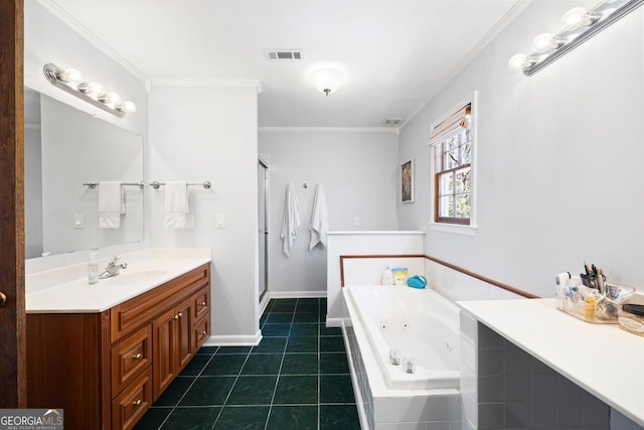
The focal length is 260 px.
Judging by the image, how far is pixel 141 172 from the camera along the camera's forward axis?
2238 mm

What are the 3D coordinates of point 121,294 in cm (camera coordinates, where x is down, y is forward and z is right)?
(42, 136, -107)

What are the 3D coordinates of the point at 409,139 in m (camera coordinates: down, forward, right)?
(-0.96, 3.26, 1.11)

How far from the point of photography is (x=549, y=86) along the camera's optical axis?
1.28m

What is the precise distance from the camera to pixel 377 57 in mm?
1970

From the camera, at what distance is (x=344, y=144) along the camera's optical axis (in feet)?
12.0

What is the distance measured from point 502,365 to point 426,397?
38 centimetres

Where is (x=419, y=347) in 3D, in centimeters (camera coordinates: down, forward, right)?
(107, 206, 78)

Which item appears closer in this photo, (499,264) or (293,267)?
(499,264)

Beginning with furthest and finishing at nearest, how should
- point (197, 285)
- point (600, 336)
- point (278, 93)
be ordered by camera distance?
point (278, 93), point (197, 285), point (600, 336)

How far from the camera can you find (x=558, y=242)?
1252 millimetres

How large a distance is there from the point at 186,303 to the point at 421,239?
7.54 ft

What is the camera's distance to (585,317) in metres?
0.94

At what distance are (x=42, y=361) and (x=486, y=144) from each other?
8.98ft

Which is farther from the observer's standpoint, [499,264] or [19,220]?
[499,264]

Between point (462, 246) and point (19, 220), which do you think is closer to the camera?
point (19, 220)

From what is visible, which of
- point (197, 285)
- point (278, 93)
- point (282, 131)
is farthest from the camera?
point (282, 131)

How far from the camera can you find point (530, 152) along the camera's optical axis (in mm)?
1401

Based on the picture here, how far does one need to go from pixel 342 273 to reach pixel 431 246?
946 millimetres

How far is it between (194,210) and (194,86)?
3.74ft

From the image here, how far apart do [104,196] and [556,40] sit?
2.82 metres

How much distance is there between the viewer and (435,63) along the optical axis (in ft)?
6.71

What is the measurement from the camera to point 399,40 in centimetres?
177
